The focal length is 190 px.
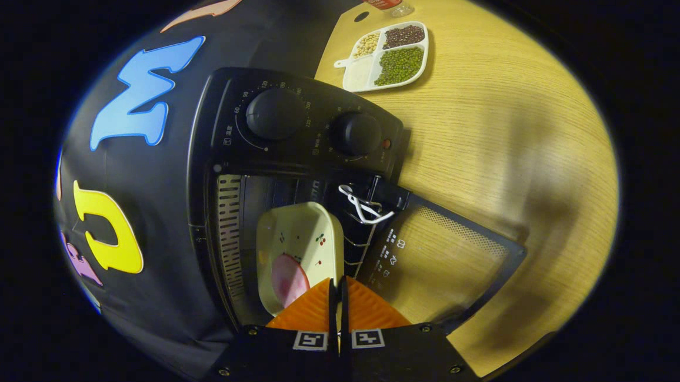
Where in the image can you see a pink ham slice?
[287, 279]

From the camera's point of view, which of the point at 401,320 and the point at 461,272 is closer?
the point at 401,320

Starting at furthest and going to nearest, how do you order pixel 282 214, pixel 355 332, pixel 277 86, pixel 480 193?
1. pixel 282 214
2. pixel 480 193
3. pixel 277 86
4. pixel 355 332

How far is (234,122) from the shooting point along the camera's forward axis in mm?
96

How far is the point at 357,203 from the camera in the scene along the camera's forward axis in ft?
0.534

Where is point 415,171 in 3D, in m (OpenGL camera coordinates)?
(0.082, 0.025, -0.192)

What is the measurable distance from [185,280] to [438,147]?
68.0 centimetres

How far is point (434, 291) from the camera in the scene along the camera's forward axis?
0.145 m

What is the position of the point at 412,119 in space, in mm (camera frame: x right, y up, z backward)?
(83, 96, -193)

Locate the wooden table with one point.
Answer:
(516,133)

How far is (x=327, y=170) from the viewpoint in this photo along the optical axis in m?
0.151

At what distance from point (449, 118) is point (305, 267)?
0.220 meters

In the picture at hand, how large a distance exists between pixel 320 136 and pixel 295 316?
136 mm

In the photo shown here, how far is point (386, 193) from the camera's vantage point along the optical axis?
0.584 ft

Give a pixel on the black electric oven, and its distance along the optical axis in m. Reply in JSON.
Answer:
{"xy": [287, 120], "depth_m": 0.106}

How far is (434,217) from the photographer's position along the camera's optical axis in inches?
6.29

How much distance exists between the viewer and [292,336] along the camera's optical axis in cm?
5.6

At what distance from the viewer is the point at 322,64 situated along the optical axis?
369 mm

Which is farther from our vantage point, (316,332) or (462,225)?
(462,225)

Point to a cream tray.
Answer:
(304, 239)

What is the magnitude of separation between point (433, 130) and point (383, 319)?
0.631 feet
